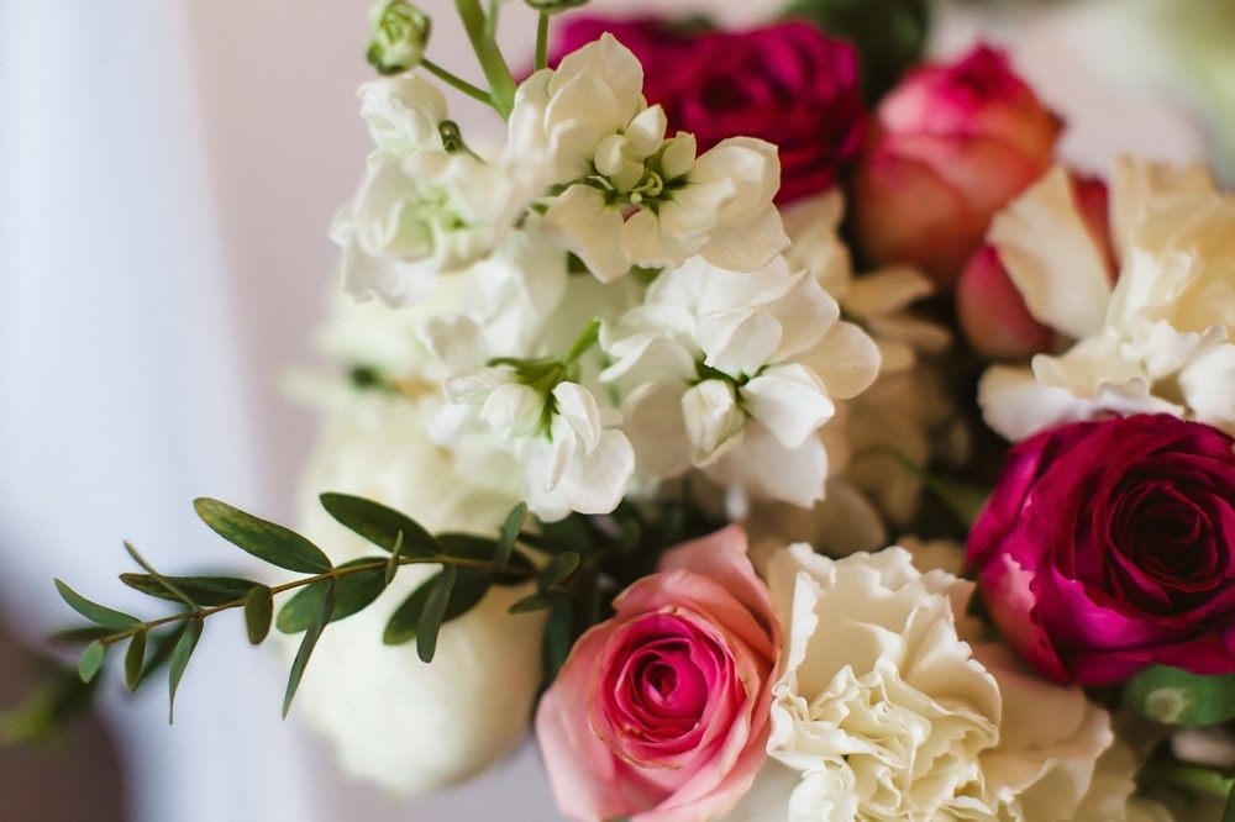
Determine whether the eucalyptus sprig @ (308, 590) is narrower than 3cm.
[A] No
[B] Yes
[A]
